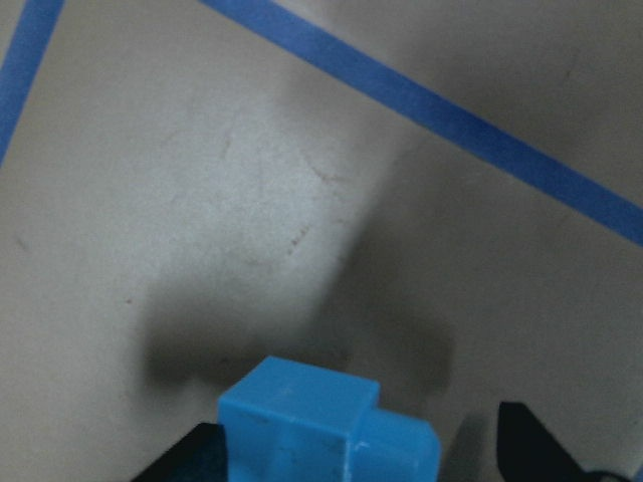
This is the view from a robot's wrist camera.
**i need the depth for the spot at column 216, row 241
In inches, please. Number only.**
5.8

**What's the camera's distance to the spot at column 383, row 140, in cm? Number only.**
14.0

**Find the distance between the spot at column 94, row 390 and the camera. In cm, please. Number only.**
15.7

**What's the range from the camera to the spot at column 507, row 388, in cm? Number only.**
15.5

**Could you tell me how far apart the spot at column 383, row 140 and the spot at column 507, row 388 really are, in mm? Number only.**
92

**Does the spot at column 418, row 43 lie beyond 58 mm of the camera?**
Yes.

